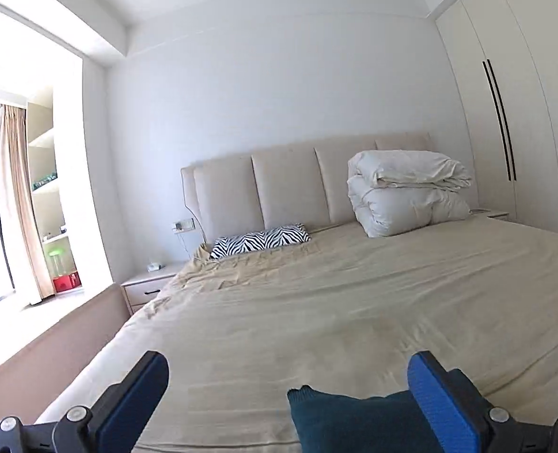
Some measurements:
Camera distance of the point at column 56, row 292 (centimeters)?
Approximately 188.6 centimeters.

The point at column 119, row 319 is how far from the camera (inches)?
Its depth is about 69.4 inches.

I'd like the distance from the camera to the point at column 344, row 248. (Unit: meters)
Its depth is about 1.388 meters.

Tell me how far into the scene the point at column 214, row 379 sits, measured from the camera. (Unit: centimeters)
Around 50.2 centimeters.

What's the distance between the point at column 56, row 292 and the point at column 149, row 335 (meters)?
roughly 1.903 meters

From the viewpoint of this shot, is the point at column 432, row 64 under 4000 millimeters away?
Yes.

